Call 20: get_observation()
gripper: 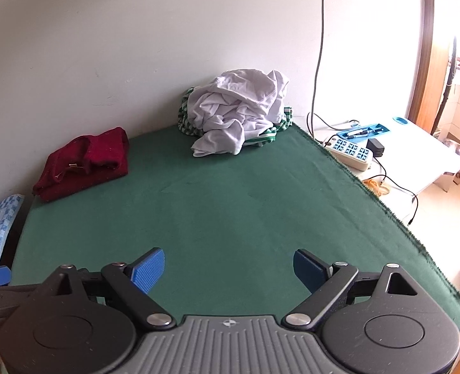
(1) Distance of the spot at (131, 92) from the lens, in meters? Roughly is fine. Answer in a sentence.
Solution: The spot at (131, 92) lies at roughly 0.57 m from the camera.
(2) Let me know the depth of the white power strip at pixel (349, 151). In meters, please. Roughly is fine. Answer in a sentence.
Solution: The camera sees the white power strip at pixel (349, 151) at a depth of 0.65 m.
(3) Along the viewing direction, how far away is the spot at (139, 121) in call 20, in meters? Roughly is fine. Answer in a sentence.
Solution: Seen from the camera, the spot at (139, 121) in call 20 lies at a depth of 0.64 m.
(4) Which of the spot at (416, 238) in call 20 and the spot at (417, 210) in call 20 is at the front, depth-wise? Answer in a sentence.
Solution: Between the spot at (416, 238) in call 20 and the spot at (417, 210) in call 20, the one more in the foreground is the spot at (416, 238) in call 20.
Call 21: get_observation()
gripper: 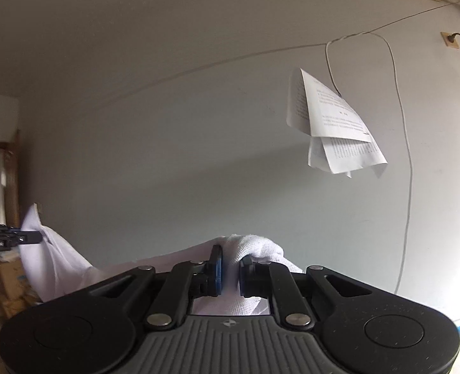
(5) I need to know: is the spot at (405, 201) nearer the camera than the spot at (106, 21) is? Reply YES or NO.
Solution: YES
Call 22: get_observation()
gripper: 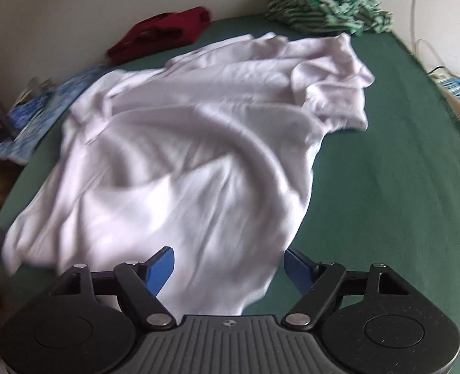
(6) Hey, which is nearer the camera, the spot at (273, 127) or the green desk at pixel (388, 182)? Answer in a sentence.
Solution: Of the spot at (273, 127) and the green desk at pixel (388, 182), the shallower in depth is the green desk at pixel (388, 182).
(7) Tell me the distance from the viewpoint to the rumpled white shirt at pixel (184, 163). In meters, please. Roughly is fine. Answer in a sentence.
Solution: From the lens, the rumpled white shirt at pixel (184, 163) is about 0.21 m away.
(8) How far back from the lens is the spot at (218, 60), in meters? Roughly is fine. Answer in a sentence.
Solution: The photo places the spot at (218, 60) at a depth of 0.33 m.
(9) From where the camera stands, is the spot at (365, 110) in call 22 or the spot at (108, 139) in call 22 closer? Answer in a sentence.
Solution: Of the spot at (108, 139) in call 22 and the spot at (365, 110) in call 22, the one nearer the lens is the spot at (365, 110) in call 22.
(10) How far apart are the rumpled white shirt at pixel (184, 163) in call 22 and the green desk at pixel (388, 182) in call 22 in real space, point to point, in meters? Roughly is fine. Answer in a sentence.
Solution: A string stretched from the rumpled white shirt at pixel (184, 163) in call 22 to the green desk at pixel (388, 182) in call 22 would measure 0.18 m.
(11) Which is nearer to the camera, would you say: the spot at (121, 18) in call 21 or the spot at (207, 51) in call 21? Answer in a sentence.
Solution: Between the spot at (121, 18) in call 21 and the spot at (207, 51) in call 21, the lens is nearest to the spot at (207, 51) in call 21.
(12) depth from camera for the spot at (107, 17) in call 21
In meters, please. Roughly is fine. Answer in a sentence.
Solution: The camera is separated from the spot at (107, 17) in call 21 by 1.17 m.
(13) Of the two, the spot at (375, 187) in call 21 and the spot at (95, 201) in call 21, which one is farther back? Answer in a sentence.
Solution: Between the spot at (375, 187) in call 21 and the spot at (95, 201) in call 21, the one lying at greater depth is the spot at (95, 201) in call 21.
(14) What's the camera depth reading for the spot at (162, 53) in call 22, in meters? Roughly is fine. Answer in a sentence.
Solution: Along the camera's viewing axis, the spot at (162, 53) in call 22 is 0.46 m out.
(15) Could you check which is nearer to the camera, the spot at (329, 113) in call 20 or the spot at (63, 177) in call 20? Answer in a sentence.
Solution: Looking at the spot at (329, 113) in call 20 and the spot at (63, 177) in call 20, the camera sits closer to the spot at (63, 177) in call 20.
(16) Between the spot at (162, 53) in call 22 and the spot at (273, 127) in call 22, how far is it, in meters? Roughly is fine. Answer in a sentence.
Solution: Measured point to point, the spot at (273, 127) in call 22 and the spot at (162, 53) in call 22 are 0.41 m apart.
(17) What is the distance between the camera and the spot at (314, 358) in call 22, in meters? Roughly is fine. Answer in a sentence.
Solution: Measured from the camera, the spot at (314, 358) in call 22 is 0.04 m away.
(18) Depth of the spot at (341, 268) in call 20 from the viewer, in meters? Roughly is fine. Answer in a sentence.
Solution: The photo places the spot at (341, 268) in call 20 at a depth of 0.09 m.
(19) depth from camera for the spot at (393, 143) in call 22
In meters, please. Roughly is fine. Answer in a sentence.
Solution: The camera sees the spot at (393, 143) in call 22 at a depth of 0.17 m.
